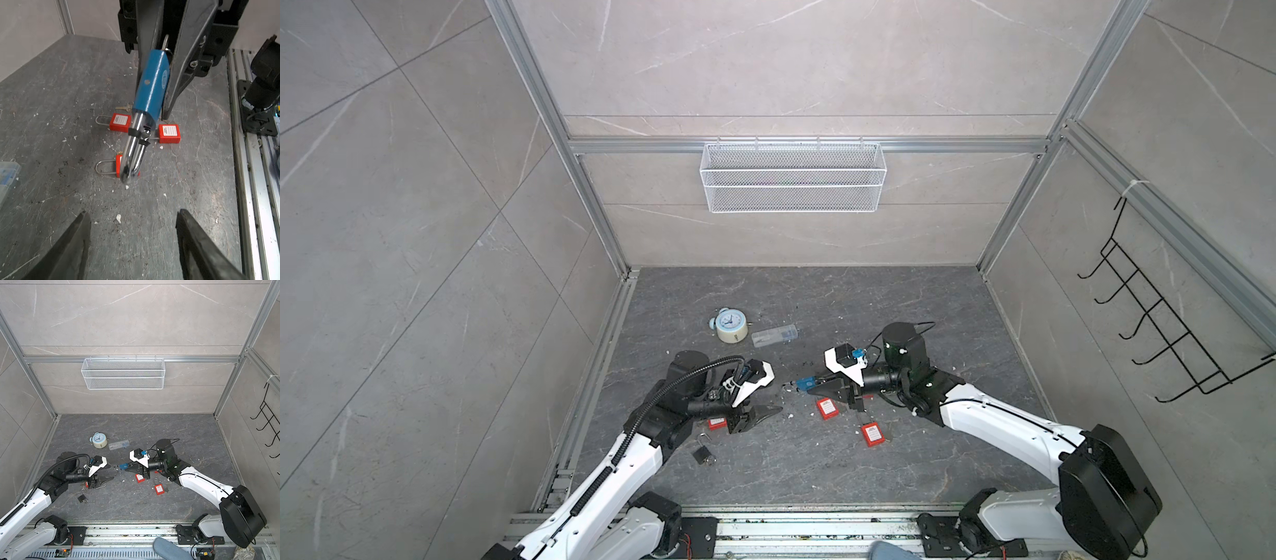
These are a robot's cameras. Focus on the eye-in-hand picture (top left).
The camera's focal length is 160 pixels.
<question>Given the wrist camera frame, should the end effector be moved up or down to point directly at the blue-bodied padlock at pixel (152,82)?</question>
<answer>Up.</answer>
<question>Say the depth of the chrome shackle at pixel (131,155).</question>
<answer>0.083 meters.</answer>
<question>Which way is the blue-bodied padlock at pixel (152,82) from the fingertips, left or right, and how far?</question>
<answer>0.011 meters right.</answer>
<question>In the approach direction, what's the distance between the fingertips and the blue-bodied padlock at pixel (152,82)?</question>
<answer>0.026 meters.</answer>
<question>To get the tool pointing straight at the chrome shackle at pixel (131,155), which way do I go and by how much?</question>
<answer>0.000 meters left, 0.040 meters up.</answer>
